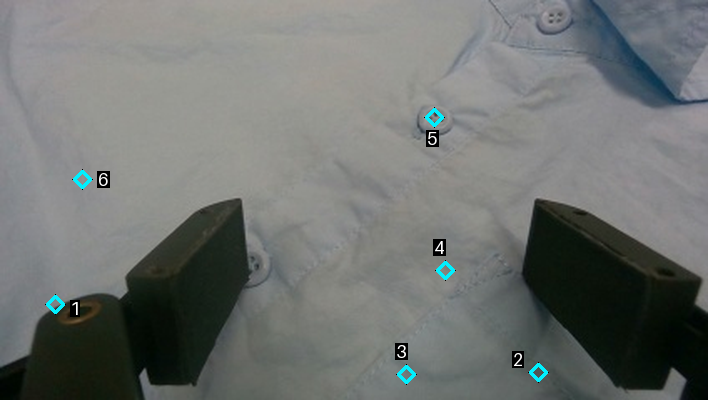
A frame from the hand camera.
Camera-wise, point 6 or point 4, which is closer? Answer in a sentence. In the comparison between point 6 and point 4, the closer to the camera is point 4.
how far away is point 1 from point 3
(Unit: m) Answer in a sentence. The distance separating point 3 and point 1 is roughly 0.100 meters.
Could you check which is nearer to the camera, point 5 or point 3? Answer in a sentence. Between point 5 and point 3, the one that comes first in depth is point 3.
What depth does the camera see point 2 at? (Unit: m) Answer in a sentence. The distance between the camera and point 2 comes out to 0.086 meters.
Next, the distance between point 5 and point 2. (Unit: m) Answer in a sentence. Measured point to point, point 5 and point 2 are 0.078 meters apart.
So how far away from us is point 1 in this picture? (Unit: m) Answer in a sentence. Measured from the camera, point 1 is 0.103 meters away.
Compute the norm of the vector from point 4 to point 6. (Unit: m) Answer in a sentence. The vector from point 4 to point 6 has a length of 0.126 meters.
